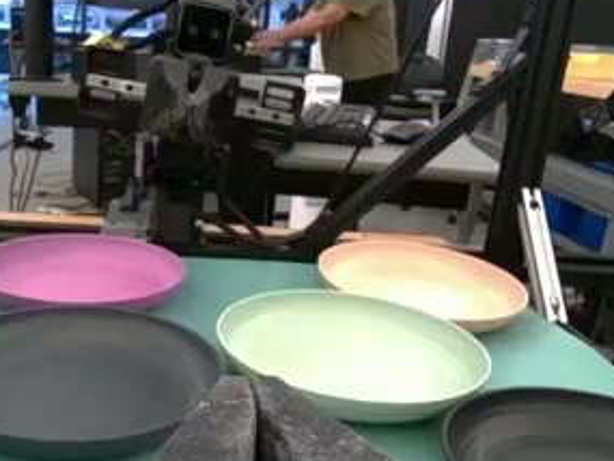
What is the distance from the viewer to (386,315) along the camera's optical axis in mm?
592

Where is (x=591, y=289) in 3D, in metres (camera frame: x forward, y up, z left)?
(0.825, -0.068, -0.307)

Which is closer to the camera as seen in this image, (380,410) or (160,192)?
(380,410)

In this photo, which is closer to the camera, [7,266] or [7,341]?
[7,341]

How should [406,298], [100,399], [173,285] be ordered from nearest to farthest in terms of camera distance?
[100,399], [173,285], [406,298]

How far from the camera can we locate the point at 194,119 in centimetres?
52.1

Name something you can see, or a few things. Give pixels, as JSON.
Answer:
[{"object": "person", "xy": [354, 20]}]

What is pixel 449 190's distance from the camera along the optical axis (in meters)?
1.109

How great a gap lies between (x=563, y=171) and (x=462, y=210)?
172.9cm

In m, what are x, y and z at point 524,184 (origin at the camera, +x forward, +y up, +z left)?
(0.797, 0.047, -0.226)

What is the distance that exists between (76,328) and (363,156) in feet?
2.260

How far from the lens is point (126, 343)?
0.495 meters

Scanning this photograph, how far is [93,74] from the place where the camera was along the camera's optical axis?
55.6cm

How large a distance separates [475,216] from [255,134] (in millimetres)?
558

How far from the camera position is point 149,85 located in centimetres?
54.8

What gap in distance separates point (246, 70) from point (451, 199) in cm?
58.5

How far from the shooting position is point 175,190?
737 mm

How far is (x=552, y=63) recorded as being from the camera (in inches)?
30.46
